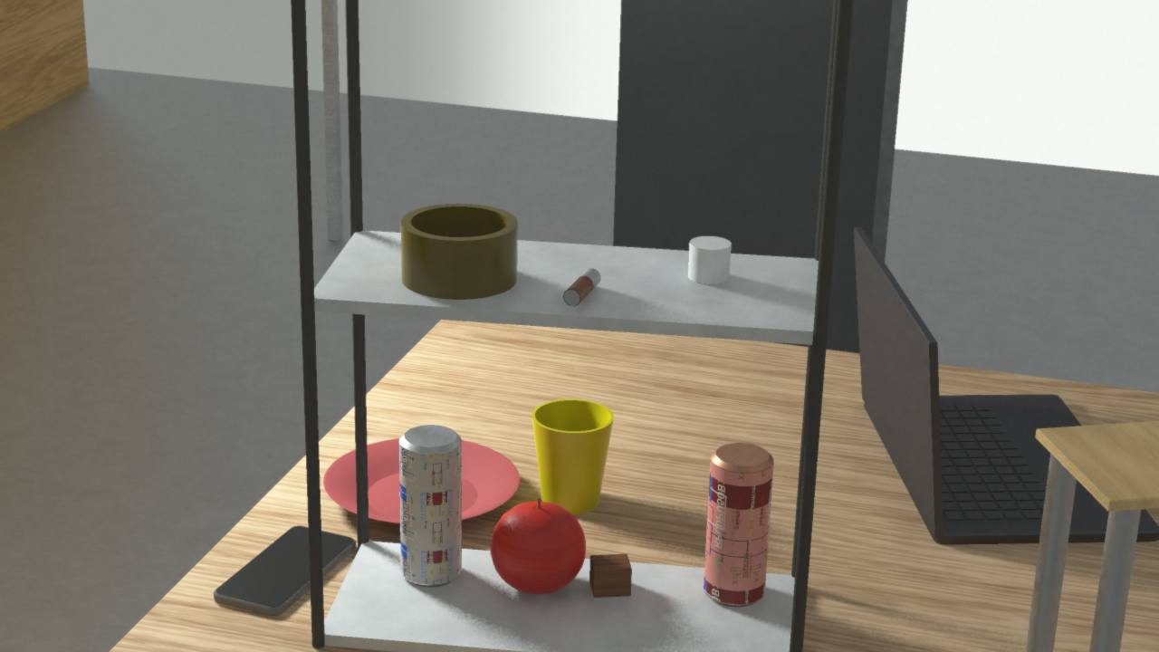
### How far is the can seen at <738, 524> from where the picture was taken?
5.2 ft

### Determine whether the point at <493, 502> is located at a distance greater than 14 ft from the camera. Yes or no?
no

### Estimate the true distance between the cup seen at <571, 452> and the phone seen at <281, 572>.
1.0 ft

